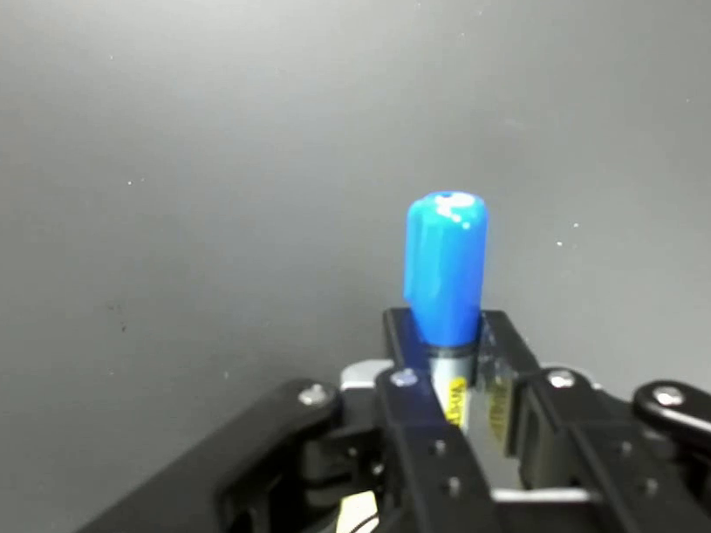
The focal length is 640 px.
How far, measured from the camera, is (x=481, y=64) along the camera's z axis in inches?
13.85

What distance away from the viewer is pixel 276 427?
4.29 inches

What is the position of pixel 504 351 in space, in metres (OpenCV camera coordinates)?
(0.034, 0.020, 0.146)

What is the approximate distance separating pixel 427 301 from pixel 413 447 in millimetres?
69

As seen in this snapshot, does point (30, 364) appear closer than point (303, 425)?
No

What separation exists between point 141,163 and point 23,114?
7.3cm

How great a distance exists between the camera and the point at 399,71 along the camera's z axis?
353 mm

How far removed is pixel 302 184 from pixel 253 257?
0.05m

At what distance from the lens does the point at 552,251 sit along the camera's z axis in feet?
1.18

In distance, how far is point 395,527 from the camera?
91 millimetres

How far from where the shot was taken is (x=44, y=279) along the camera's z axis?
36.6cm

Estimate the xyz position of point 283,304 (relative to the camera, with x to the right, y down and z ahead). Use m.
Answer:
(-0.042, 0.022, 0.364)

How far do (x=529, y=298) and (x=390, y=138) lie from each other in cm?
11.8

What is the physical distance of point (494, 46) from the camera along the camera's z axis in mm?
351

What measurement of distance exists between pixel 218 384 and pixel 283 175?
12.6 cm

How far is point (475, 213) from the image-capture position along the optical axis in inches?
6.22

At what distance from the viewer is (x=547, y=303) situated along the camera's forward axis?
0.36 metres

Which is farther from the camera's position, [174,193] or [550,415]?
[174,193]

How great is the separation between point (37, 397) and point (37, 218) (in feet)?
0.35

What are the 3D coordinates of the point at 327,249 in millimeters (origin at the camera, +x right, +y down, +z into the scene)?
(-16, -9, 361)

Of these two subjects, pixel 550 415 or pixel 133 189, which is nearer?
pixel 550 415
